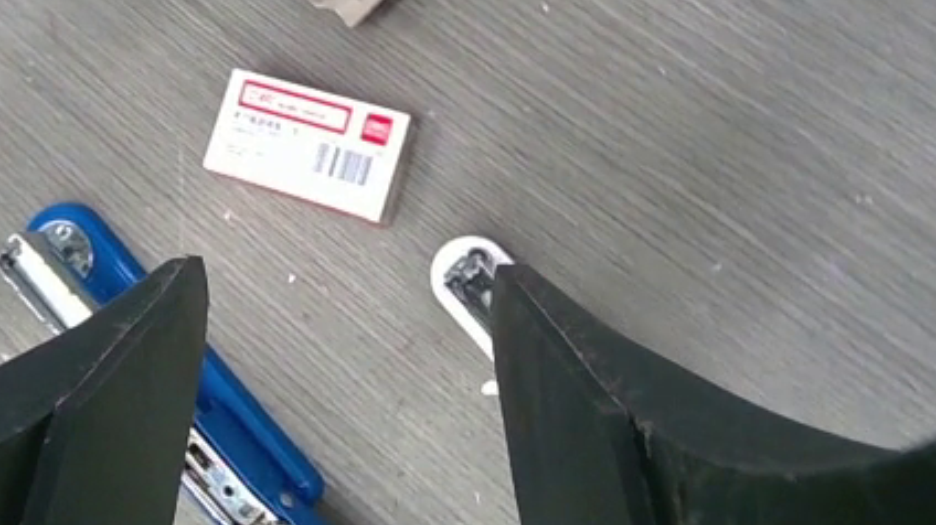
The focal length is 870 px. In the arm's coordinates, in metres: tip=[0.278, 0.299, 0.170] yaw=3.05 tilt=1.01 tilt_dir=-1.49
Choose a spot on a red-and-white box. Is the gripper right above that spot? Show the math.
Red-and-white box: at (318, 146)
Where the gripper would land: (472, 277)
Gap right in the picture ≈ -0.050 m
Gap up in the picture ≈ 0.045 m
Picture right, in the arm's axes = (cos(yaw), sin(yaw)) = (cos(3.05), sin(3.05)) = (-0.996, 0.091)
Picture up, in the arm's axes = (-sin(yaw), cos(yaw)) = (-0.091, -0.996)
Move = gap right * picture right + gap up * picture up = -0.050 * (-0.996, 0.091) + 0.045 * (-0.091, -0.996) = (0.046, -0.049) m
Goal = tip + move = (0.278, 0.299) + (0.046, -0.049) = (0.324, 0.250) m
Distance to move = sqrt(0.046^2 + (-0.049)^2) = 0.067 m
Lined up (within 0.02 m)? 0.067 >= 0.02, so no
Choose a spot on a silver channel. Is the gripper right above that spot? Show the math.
Silver channel: at (25, 261)
Where the gripper would land: (472, 277)
Gap right in the picture ≈ -0.157 m
Gap up in the picture ≈ 0.007 m
Picture right, in the arm's axes = (cos(yaw), sin(yaw)) = (cos(3.05), sin(3.05)) = (-0.996, 0.091)
Picture up, in the arm's axes = (-sin(yaw), cos(yaw)) = (-0.091, -0.996)
Move = gap right * picture right + gap up * picture up = -0.157 * (-0.996, 0.091) + 0.007 * (-0.091, -0.996) = (0.156, -0.021) m
Goal = tip + move = (0.278, 0.299) + (0.156, -0.021) = (0.434, 0.278) m
Distance to move = sqrt(0.156^2 + (-0.021)^2) = 0.157 m
Lined up (within 0.02 m)? 0.157 >= 0.02, so no
